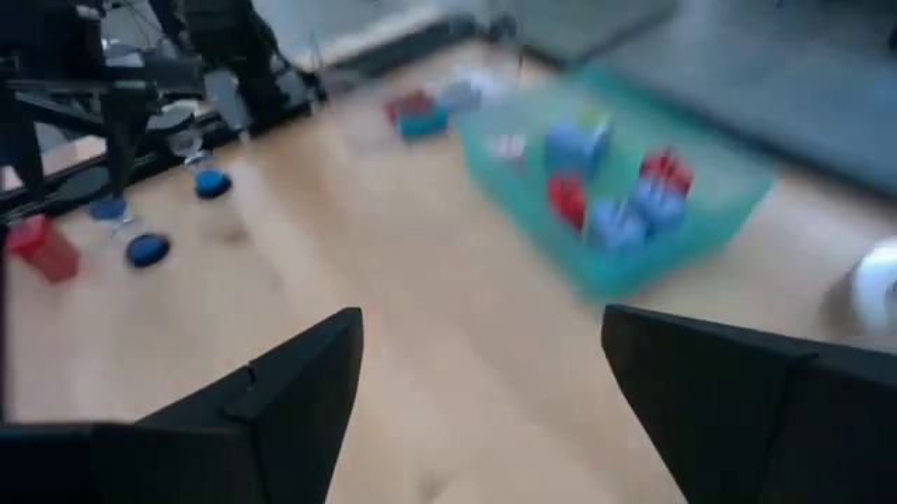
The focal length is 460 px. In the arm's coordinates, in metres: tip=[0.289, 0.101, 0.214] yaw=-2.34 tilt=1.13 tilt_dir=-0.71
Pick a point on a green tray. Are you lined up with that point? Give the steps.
Green tray: pixel (617, 184)
Going straight down, the gripper lands: below the picture
Error right in the picture ≈ 0.145 m
Error up in the picture ≈ 0.327 m
Picture right, in the arm's axes = (cos(yaw), sin(yaw)) = (cos(-2.34), sin(-2.34)) = (-0.696, -0.718)
Picture up, in the arm's axes = (-sin(yaw), cos(yaw)) = (0.718, -0.696)
Move = error right · picture right + error up · picture up = 0.145 · (-0.696, -0.718) + 0.327 · (0.718, -0.696) = (0.134, -0.332) m
Target = tip + move = (0.289, 0.101) + (0.134, -0.332) = (0.423, -0.231) m
Length of the move = √(0.134² + (-0.332)²) = 0.358 m
Lined up (within 0.02 m)? 0.358 ≥ 0.02, so no
